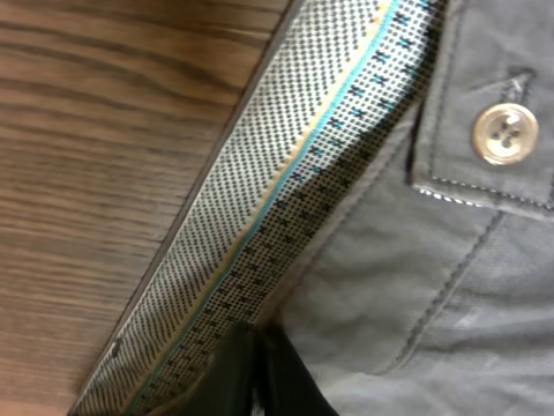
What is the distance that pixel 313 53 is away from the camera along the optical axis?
0.331 ft

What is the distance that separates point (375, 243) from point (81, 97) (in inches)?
4.01

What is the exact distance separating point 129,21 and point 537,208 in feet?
0.442

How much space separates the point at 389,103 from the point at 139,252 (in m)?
0.094

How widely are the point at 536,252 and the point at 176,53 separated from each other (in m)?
0.134

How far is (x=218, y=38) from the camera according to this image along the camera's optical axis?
0.098 meters

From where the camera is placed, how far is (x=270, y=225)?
0.124m

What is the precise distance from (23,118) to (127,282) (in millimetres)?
63

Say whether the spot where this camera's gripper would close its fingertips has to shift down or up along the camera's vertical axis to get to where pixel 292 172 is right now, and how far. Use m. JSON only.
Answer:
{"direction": "up", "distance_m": 0.045}

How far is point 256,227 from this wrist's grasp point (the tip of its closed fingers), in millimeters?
40

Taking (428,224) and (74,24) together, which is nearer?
(74,24)

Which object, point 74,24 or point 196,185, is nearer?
point 74,24

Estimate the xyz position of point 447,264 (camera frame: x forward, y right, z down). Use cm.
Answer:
(13.3, 5.9, 2.0)

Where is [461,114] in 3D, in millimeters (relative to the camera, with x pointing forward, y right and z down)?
(110, 53, -27)

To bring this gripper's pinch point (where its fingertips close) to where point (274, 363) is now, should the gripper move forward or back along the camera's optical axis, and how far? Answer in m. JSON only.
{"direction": "back", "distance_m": 0.020}

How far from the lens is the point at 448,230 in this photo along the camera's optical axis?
5.02 inches

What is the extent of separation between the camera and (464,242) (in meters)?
0.129

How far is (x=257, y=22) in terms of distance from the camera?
97 millimetres

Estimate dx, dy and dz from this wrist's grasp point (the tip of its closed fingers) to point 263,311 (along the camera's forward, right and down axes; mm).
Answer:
(45, 0, 5)

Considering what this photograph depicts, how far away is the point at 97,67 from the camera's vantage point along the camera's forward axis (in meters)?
0.100

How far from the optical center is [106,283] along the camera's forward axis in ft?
0.437

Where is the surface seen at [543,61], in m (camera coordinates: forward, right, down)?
(0.106, 0.073, -0.040)

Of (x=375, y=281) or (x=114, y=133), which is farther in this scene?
(x=375, y=281)

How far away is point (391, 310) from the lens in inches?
5.48

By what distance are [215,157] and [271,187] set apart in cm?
2.0
